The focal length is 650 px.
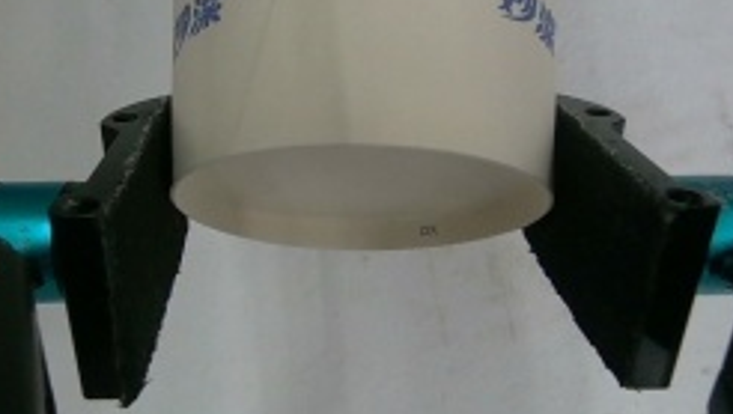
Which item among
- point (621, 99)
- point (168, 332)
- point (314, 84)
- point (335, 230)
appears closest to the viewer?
point (314, 84)

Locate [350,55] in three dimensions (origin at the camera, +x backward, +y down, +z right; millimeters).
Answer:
(-66, -16, -2)

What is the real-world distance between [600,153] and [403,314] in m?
0.137

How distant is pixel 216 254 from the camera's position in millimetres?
206

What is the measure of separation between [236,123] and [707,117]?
0.223 m

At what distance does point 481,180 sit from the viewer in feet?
0.284

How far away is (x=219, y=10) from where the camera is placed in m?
0.072

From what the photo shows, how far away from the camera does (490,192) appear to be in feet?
0.299

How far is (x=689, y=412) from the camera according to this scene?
8.84 inches

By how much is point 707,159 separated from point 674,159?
1.2cm

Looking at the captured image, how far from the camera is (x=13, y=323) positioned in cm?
5.8

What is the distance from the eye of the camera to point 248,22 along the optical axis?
0.069m

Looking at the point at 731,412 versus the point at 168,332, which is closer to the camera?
the point at 731,412

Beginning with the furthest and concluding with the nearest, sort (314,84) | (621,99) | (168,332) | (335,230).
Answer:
1. (621,99)
2. (168,332)
3. (335,230)
4. (314,84)

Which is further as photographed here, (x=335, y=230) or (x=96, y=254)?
(x=335, y=230)

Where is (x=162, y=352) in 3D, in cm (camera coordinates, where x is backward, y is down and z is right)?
(-19.8, 4.5, -6.4)

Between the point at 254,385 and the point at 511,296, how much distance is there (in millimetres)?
88

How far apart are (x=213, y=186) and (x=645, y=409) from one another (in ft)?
0.618

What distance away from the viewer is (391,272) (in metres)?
0.215

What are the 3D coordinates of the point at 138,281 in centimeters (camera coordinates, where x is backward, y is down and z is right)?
(-8.0, 0.9, -2.9)

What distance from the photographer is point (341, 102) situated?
0.066m
